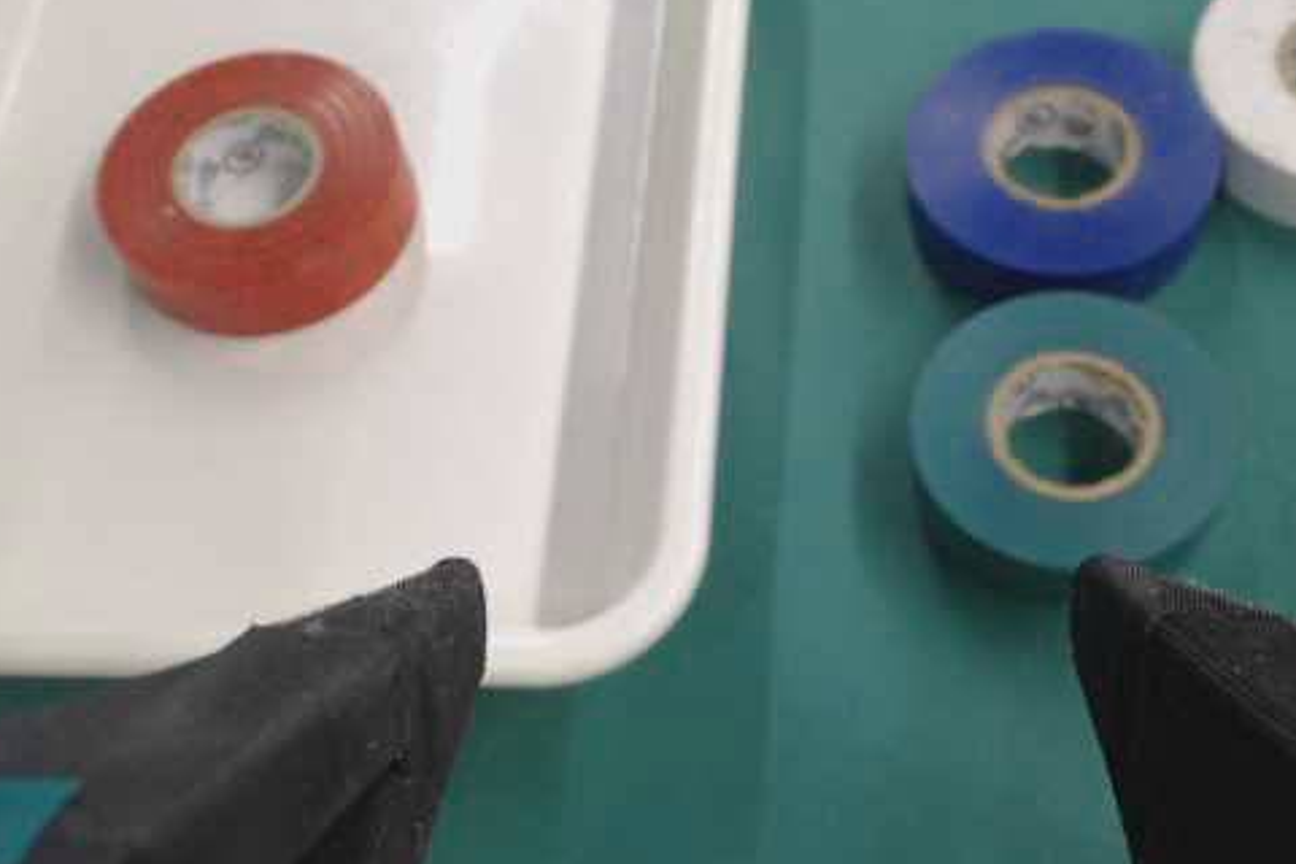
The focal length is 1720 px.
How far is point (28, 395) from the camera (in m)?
0.410
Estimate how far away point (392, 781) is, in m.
0.142
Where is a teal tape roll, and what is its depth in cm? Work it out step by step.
Position in the image: (1038, 355)
Opposite edges: (916, 473), (1227, 392)
Size in pixels = √((1227 − 916)² + (473 − 392)²) = 321 px
True size ≈ 7.0 cm
Distance = focal length × true size / size in pixels = 1720 × 7.0 / 321 = 37.5 cm
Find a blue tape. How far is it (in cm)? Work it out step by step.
Position in the image: (1062, 87)
Opposite edges: (908, 166), (1221, 160)
Size in pixels = √((1221 − 908)² + (166 − 160)²) = 313 px
True size ≈ 7.3 cm
Distance = focal length × true size / size in pixels = 1720 × 7.3 / 313 = 40.1 cm
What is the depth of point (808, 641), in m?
0.372
